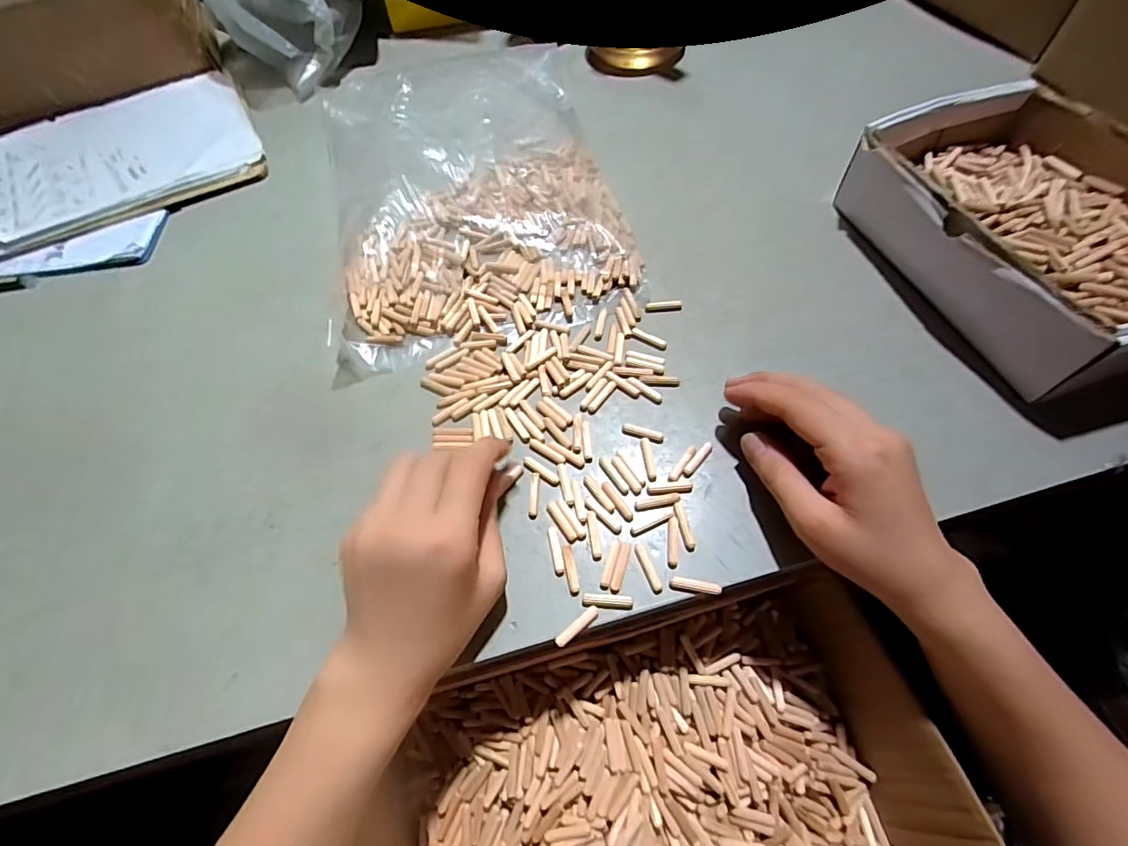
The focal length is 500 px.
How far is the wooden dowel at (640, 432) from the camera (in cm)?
35.4
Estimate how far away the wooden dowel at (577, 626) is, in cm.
29.2
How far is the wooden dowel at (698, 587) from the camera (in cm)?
29.9
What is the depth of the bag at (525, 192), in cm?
46.2
